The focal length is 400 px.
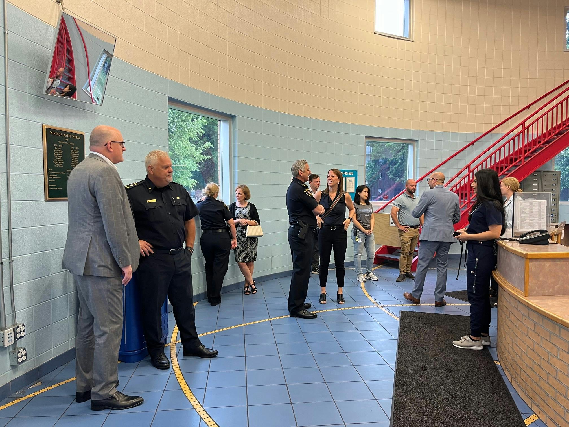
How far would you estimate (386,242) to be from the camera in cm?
828

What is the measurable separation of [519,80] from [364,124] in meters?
4.08

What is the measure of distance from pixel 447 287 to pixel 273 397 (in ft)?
14.9

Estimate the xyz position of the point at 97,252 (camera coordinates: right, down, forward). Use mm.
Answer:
(-1282, 270, 2738)

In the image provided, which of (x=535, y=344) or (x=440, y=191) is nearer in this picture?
(x=535, y=344)

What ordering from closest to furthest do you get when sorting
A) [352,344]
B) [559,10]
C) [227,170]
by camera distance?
[352,344]
[227,170]
[559,10]

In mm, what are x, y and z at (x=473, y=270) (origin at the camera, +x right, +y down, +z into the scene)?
(1840, 556, 3895)

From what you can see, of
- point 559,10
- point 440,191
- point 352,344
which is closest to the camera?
point 352,344

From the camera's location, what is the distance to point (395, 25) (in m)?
8.95

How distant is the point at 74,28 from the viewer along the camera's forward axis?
331 centimetres

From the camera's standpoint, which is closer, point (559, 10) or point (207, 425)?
point (207, 425)

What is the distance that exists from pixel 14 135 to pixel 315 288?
470 centimetres

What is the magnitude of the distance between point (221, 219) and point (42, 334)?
103 inches

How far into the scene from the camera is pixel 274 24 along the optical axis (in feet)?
22.4

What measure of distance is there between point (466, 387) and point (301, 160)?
9.45ft

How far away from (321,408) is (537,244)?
2334 mm

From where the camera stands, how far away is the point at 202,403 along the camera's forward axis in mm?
2922

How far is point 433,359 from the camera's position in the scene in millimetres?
3719

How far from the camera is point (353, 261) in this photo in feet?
27.9

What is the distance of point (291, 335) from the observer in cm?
435

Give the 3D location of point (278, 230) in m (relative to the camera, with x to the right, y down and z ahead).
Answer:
(-0.10, 0.32, 7.32)

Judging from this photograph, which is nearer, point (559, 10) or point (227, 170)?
point (227, 170)

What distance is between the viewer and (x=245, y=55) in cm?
634
